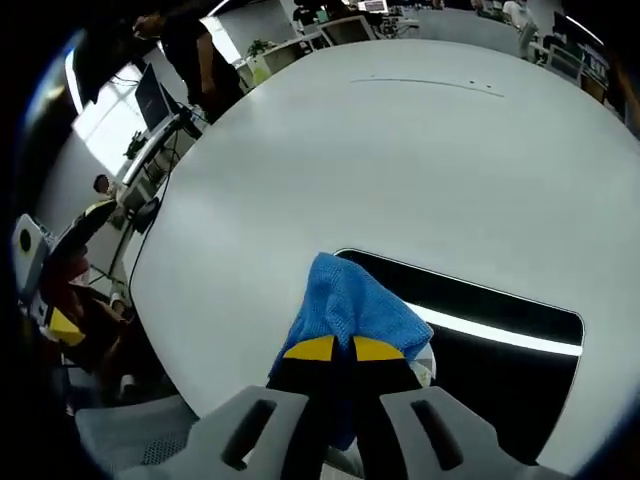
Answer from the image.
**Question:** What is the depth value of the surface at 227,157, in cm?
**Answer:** 33.3

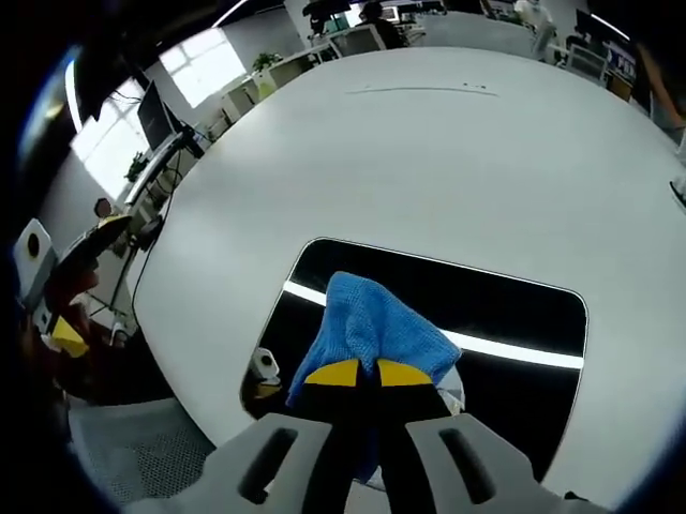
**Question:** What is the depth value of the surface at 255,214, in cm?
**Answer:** 25.0

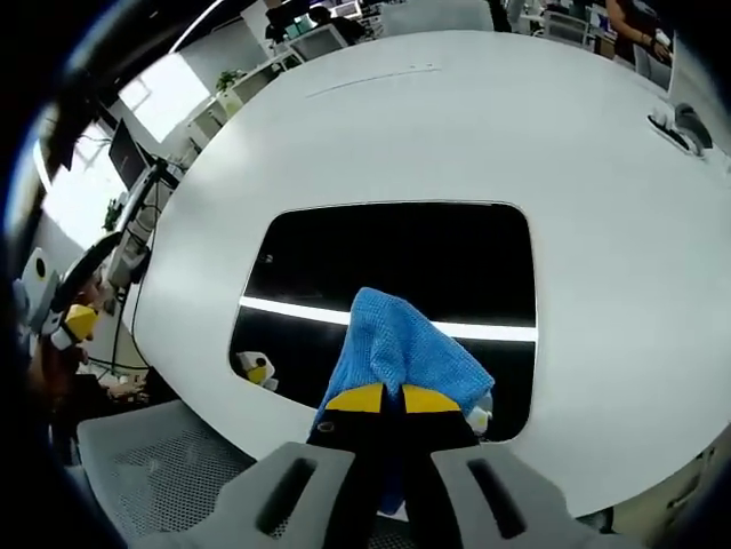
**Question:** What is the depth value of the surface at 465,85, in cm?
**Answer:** 25.7

